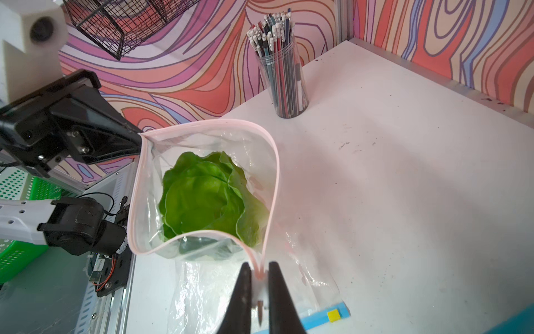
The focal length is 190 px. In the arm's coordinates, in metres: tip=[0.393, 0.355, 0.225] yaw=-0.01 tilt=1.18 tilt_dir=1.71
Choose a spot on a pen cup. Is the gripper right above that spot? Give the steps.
Pen cup: at (282, 78)
Going straight down, the gripper lands at: (310, 309)
Offset right in the image ~ 0.015 m, ignoring height (the point only appears left of the landing spot because of the viewpoint)
Offset up in the image ~ 0.362 m
Image right, in the arm's axes = (cos(yaw), sin(yaw)) = (cos(-0.01), sin(-0.01)) = (1.000, -0.010)
Image up, in the arm's axes = (-sin(yaw), cos(yaw)) = (0.010, 1.000)
Move = offset right * image right + offset up * image up = 0.015 * (1.000, -0.010) + 0.362 * (0.010, 1.000) = (0.019, 0.362) m
Target = tip + move = (0.393, 0.355) + (0.019, 0.362) = (0.412, 0.717) m
Length of the move = sqrt(0.019**2 + 0.362**2) = 0.362 m
Lined up (within 0.02 m)? 0.362 >= 0.02, so no
